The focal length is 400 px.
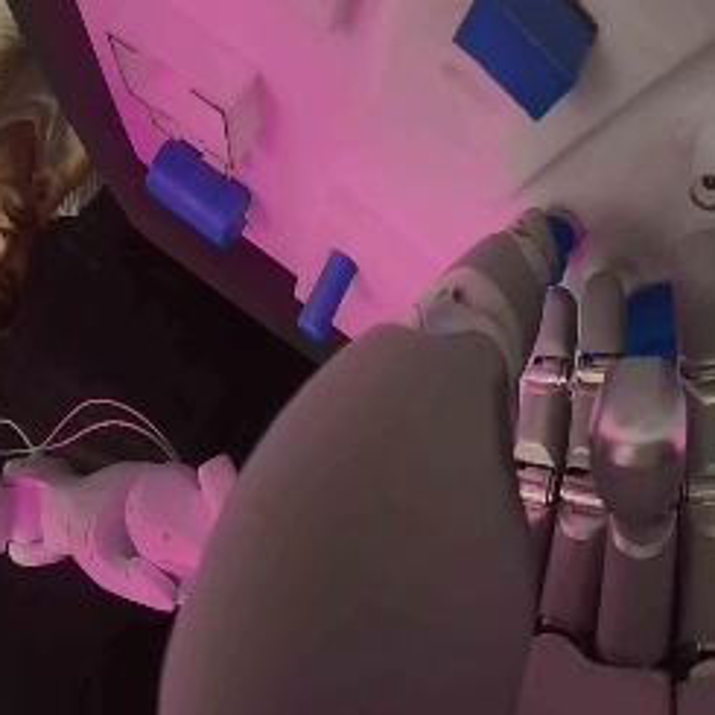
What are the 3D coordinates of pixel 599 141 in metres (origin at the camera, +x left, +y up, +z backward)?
(-0.057, 0.045, -0.080)

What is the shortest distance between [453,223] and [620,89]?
3.40 inches

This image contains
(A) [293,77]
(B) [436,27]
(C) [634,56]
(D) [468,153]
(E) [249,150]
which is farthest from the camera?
(E) [249,150]

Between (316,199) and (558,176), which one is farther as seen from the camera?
(316,199)

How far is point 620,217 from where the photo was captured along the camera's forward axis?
0.306ft

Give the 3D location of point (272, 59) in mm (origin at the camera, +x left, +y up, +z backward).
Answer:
(35, 86, -133)

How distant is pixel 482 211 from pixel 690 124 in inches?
2.95

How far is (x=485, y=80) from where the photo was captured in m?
0.081

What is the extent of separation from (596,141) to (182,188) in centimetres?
21.5

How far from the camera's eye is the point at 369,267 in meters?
0.207

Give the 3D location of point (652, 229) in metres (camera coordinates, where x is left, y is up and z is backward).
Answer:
(-0.080, 0.031, -0.088)

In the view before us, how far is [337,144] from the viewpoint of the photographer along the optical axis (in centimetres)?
15.2

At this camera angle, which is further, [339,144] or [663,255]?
[339,144]

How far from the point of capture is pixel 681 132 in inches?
2.49

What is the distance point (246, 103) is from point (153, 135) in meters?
0.151

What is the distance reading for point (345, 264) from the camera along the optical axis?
20.2 cm

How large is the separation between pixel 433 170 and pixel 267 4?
7.2 cm

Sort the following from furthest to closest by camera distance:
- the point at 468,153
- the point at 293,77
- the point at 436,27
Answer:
the point at 293,77
the point at 468,153
the point at 436,27

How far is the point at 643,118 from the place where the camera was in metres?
0.068

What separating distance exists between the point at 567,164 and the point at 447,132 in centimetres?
3.3

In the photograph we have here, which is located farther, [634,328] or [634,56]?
[634,328]

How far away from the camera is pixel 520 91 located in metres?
0.062

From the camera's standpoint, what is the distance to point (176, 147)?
21.7cm
